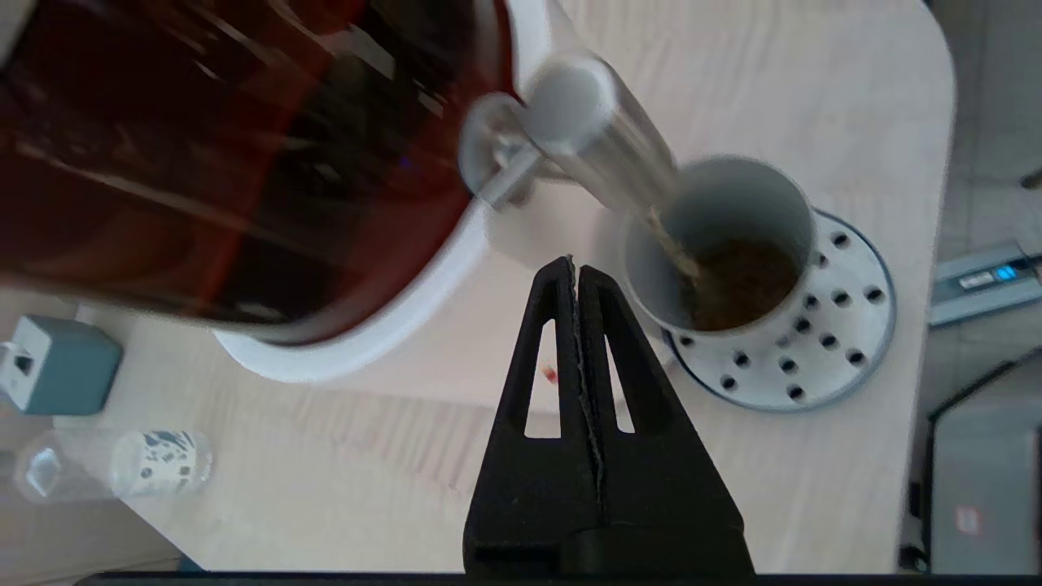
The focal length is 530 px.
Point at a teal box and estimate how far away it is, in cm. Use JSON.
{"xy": [57, 366], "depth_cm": 74.5}
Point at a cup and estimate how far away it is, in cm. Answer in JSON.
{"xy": [732, 204], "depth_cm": 24.4}
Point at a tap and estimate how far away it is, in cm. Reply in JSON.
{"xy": [587, 146], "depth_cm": 13.1}
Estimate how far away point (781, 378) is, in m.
0.283
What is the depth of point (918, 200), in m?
0.312
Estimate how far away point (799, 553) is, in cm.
30.1
